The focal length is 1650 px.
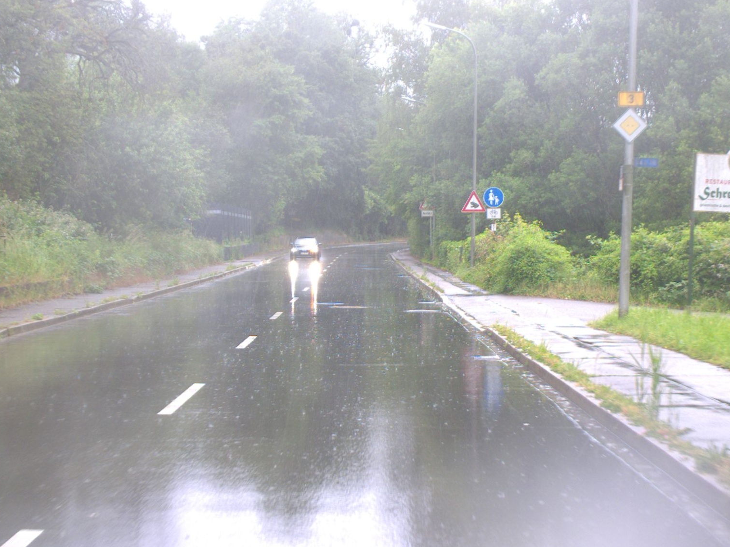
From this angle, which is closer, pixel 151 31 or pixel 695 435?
pixel 695 435

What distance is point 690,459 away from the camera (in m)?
10.9

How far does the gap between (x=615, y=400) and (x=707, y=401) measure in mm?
801

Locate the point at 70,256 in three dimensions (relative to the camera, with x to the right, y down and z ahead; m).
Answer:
(-7.27, -0.42, 40.72)

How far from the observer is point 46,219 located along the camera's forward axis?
146 ft

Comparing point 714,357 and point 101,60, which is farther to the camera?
point 101,60

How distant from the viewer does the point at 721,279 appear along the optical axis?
130 ft

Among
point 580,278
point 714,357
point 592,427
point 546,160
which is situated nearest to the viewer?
point 592,427

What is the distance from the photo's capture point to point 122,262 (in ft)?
150

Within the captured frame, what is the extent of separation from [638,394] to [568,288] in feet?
87.3

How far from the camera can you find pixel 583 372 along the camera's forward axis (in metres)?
17.2

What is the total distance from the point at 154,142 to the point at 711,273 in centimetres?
2467

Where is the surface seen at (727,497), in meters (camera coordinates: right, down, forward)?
(2.06, 1.26, 9.36)

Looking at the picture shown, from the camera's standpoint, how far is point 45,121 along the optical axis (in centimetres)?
4240

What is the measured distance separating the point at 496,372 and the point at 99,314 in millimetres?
18610

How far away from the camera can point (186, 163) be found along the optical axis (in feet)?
191

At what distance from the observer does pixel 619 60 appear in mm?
68423

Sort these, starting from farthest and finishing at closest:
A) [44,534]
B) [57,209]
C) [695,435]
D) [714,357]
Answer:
[57,209], [714,357], [695,435], [44,534]

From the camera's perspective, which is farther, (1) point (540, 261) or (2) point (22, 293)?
(1) point (540, 261)

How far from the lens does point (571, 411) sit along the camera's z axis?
17.4m

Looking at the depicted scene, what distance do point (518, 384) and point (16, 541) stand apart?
134 feet

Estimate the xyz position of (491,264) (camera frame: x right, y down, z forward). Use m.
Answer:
(4.13, -0.29, 53.78)

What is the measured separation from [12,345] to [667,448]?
15.8 meters
